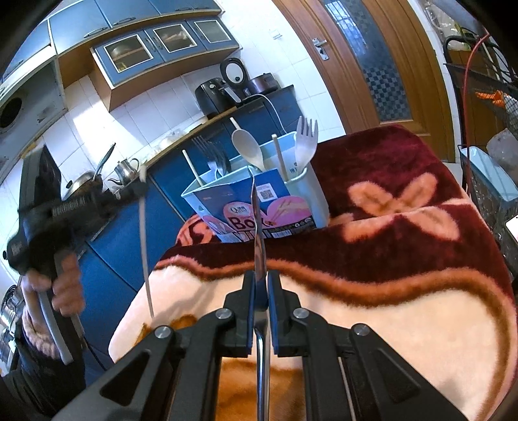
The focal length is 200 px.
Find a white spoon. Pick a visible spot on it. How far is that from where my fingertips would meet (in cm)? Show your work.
Where the fingertips would meet: at (261, 279), depth ≈ 12.9 cm
White spoon: at (247, 149), depth ≈ 25.0 cm
Ahead = object depth - fingertip depth = 25.0 - 12.9 = 12.1 cm
Right of the fingertips ≈ -1.7 cm
Down from the fingertips ≈ -13.7 cm
Straight-line distance = sqrt(ahead^2 + right^2 + down^2) = sqrt(12.1^2 + (-1.7)^2 + (-13.7)^2) = 18.4 cm
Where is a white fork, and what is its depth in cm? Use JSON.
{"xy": [306, 142], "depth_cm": 20.6}
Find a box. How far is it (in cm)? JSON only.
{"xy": [307, 194], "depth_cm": 22.5}
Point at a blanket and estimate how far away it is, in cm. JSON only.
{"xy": [404, 291], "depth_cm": 12.8}
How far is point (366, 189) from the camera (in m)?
0.253
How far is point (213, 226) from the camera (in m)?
0.307
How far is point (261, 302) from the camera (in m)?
0.107
